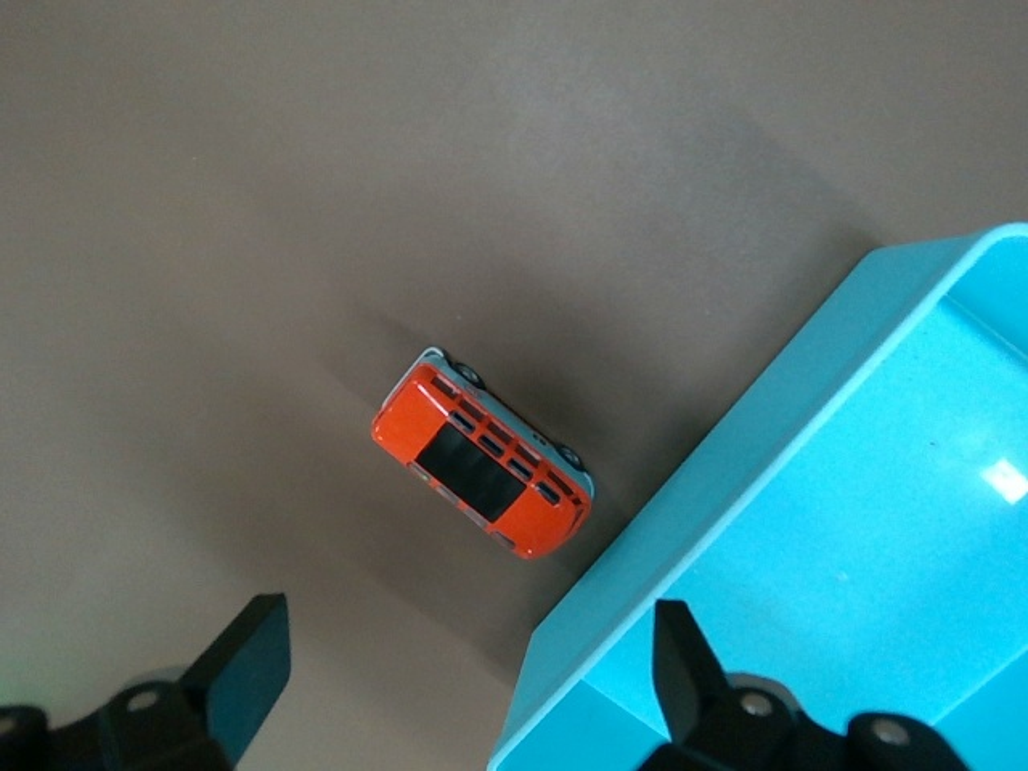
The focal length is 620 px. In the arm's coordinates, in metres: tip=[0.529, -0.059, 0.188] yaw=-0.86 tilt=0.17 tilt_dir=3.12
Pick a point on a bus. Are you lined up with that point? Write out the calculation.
Bus: pixel (484, 456)
Spot straight below the gripper: (531, 420)
Offset right in the picture: about -0.020 m
Offset up in the picture: about -0.008 m
Picture right, in the arm's axes = (cos(yaw), sin(yaw)) = (cos(-0.86), sin(-0.86)) = (0.652, -0.758)
Picture up, in the arm's axes = (-sin(yaw), cos(yaw)) = (0.758, 0.652)
Move = offset right * picture right + offset up * picture up = -0.020 * (0.652, -0.758) + (-0.008) * (0.758, 0.652) = (-0.019, 0.010) m
Goal = tip + move = (0.529, -0.059) + (-0.019, 0.010) = (0.510, -0.049) m
Distance to move = sqrt((-0.019)^2 + 0.010^2) = 0.021 m
Lined up (within 0.02 m)? 0.021 >= 0.02, so no
